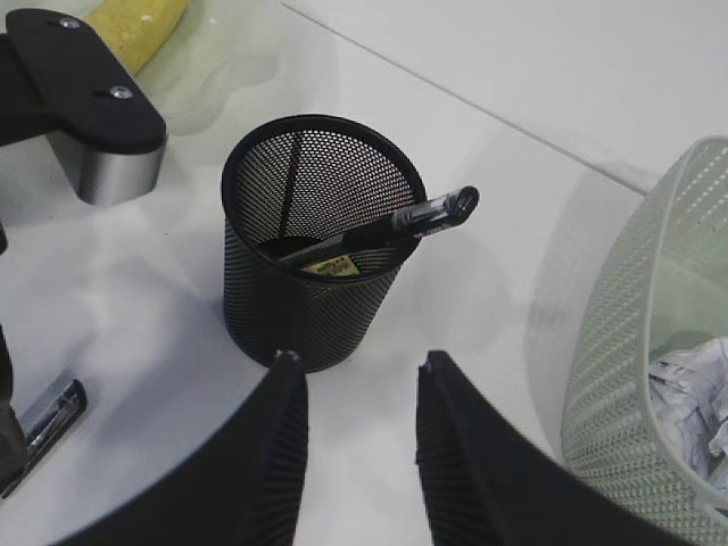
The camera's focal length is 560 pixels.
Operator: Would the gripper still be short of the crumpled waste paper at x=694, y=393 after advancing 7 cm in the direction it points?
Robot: yes
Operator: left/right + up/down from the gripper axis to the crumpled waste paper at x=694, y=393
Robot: In gripper coordinates, pointing the fingers straight at the crumpled waste paper at x=694, y=393 calls for a shift of 17.4 cm to the right and 11.4 cm down.
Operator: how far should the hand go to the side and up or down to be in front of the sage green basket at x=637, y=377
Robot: 11.1 cm to the right and 6.5 cm down, roughly.
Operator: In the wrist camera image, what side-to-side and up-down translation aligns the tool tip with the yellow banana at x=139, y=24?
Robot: The offset is 13.2 cm to the left and 5.7 cm up.
